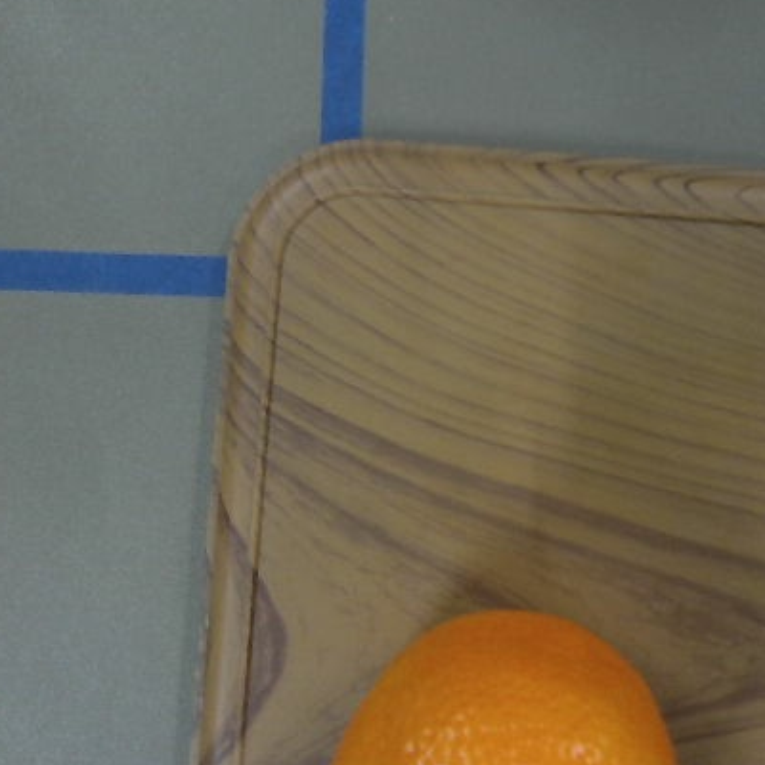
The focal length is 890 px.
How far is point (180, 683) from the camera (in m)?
0.218
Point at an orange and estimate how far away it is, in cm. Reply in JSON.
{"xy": [503, 695], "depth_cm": 16.2}
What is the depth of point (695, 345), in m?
0.204
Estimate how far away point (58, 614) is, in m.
0.219
